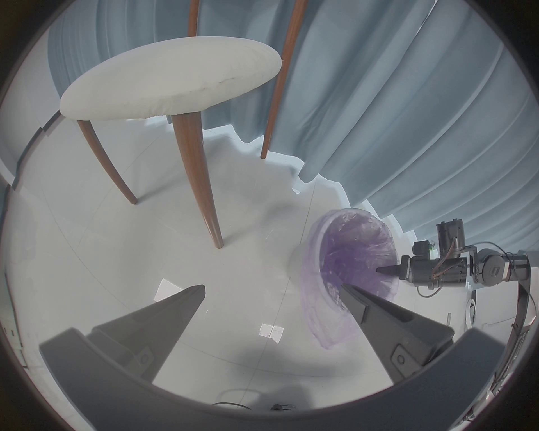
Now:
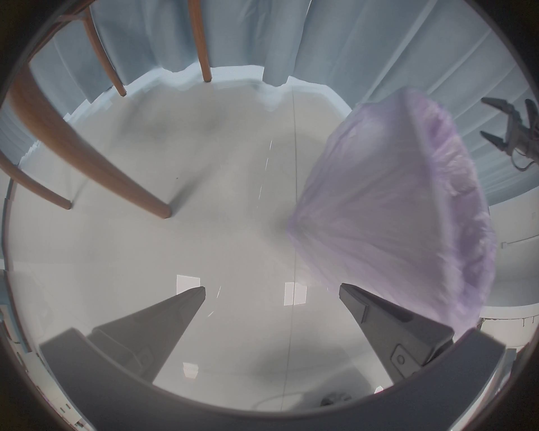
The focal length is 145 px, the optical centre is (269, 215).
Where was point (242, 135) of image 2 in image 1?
[275, 211]
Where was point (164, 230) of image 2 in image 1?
[214, 254]
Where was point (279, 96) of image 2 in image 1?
[305, 186]
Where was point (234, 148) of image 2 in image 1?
[268, 218]
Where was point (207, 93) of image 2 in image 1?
[259, 165]
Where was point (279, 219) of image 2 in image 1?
[282, 269]
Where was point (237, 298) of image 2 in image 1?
[245, 307]
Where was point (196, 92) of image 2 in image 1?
[252, 162]
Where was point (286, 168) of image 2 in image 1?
[295, 240]
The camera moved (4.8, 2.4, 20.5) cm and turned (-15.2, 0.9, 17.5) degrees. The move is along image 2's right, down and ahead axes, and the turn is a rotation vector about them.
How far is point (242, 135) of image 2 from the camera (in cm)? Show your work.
Same point in image 1: (275, 211)
Lens distortion: too large to triangulate
Depth by eye ≈ 29.7 cm
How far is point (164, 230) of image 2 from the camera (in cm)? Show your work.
Same point in image 1: (214, 254)
Lens distortion: too large to triangulate
Depth by eye ≈ 23.7 cm
